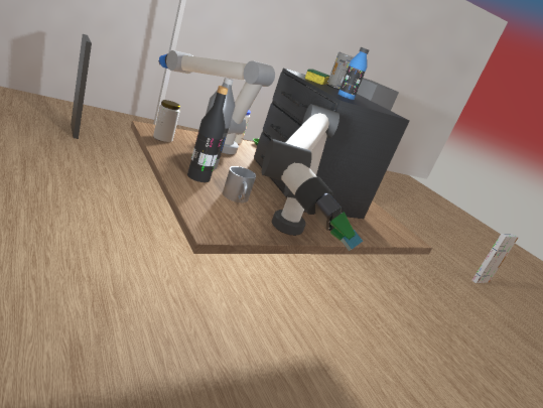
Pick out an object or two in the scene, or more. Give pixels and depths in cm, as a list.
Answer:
- can (338,71): 146.6 cm
- mug (239,184): 123.8 cm
- bottle (209,140): 125.2 cm
- jar (166,121): 149.1 cm

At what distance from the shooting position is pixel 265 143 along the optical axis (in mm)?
1594

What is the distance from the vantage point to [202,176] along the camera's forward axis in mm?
1303

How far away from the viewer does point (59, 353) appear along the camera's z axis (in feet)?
5.41

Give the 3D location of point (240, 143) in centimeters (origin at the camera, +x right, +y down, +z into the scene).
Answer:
(-13.8, -26.9, 181.6)

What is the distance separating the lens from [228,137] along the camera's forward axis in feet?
5.35

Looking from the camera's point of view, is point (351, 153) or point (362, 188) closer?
point (351, 153)

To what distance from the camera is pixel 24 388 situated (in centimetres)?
147.6

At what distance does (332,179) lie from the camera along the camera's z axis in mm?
1342

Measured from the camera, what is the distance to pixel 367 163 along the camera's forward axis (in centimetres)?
136.2

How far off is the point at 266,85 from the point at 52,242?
1.53 meters

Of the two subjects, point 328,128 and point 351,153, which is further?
point 351,153

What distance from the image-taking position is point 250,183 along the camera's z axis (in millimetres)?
1251

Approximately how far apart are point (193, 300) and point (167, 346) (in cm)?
36.0

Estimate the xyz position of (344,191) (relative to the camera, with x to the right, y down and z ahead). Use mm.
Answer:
(248, -42, 1386)

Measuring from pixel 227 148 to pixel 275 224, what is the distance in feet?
1.83

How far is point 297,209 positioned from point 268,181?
14.74 inches

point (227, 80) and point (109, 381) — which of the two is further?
point (109, 381)
